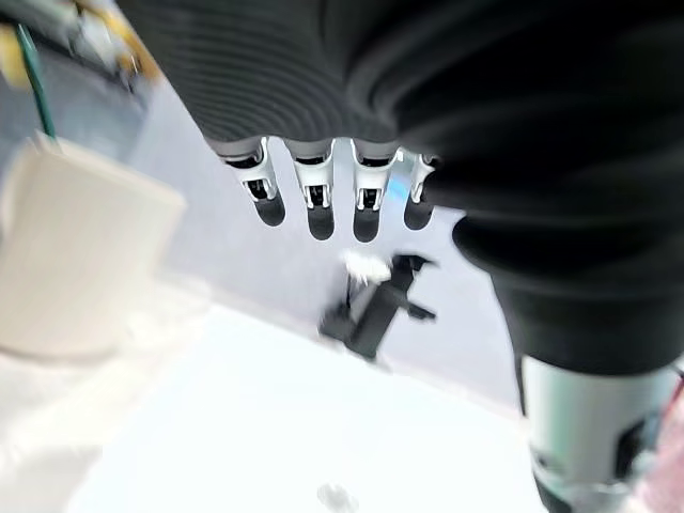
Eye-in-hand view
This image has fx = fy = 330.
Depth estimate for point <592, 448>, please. 87 millimetres.
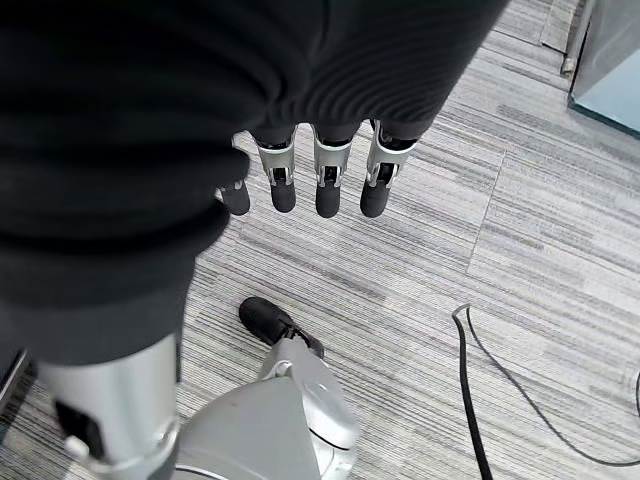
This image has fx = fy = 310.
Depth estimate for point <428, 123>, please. 103 millimetres.
